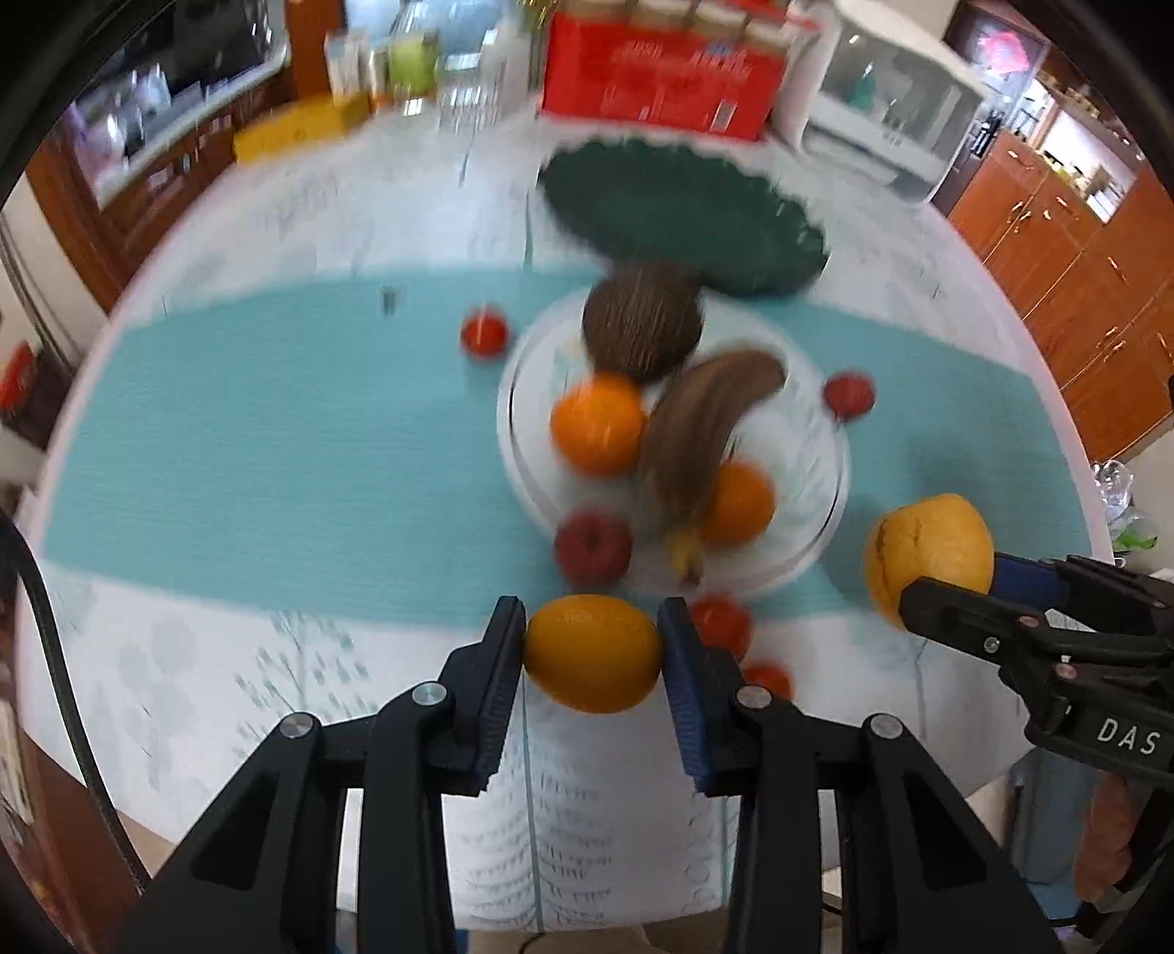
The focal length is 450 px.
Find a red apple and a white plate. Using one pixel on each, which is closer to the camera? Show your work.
Red apple: at (593, 541), depth ≈ 17.1 cm
White plate: at (789, 435), depth ≈ 23.5 cm
Depths: 17.1 < 23.5
Answer: red apple
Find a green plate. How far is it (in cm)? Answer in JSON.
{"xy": [637, 200], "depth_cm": 30.9}
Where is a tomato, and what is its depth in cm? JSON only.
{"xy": [483, 332], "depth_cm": 21.7}
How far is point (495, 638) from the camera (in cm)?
9.7
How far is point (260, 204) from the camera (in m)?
0.298
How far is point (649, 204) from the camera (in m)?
0.308
